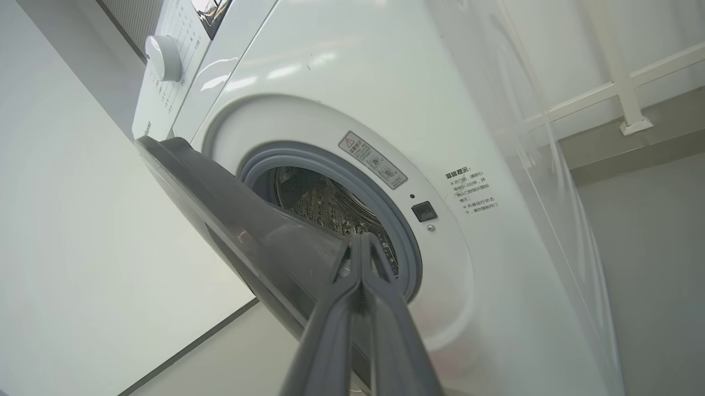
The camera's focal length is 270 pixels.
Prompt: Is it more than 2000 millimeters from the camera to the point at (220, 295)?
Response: No

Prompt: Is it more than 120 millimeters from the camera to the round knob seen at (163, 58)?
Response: Yes

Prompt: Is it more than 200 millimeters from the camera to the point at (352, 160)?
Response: Yes

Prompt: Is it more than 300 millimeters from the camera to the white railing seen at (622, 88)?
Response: Yes

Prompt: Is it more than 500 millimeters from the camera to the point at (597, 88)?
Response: Yes

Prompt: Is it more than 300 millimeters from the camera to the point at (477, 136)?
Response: No

